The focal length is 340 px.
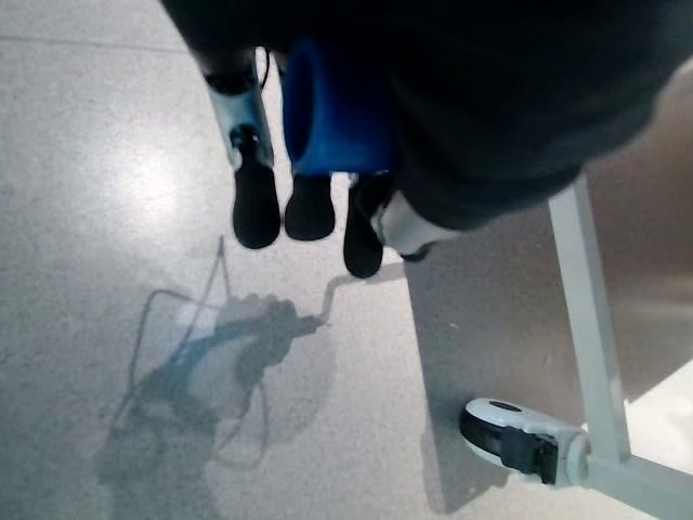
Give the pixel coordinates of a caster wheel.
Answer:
[520,434]

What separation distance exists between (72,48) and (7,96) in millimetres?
79

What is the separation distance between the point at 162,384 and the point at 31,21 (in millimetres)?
382

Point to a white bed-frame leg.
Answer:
(590, 313)

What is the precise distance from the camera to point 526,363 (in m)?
0.517

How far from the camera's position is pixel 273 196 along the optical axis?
0.375 ft

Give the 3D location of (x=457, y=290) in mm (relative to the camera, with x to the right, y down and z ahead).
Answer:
(150, 19, 485)

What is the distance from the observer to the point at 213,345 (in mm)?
356

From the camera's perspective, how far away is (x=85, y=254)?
1.055ft

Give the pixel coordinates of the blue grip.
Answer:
(324, 102)

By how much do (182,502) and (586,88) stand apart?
425 millimetres

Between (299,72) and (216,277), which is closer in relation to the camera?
(299,72)

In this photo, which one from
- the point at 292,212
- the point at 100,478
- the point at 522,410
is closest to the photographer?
the point at 292,212

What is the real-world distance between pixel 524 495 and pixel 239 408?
43.8cm

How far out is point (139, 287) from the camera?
0.335 metres

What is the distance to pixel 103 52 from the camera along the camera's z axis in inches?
13.74

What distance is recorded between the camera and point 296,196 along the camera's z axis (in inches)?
4.79

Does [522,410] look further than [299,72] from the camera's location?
Yes

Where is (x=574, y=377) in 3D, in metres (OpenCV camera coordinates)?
(0.359, 0.163, 0.549)

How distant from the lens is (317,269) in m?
0.410
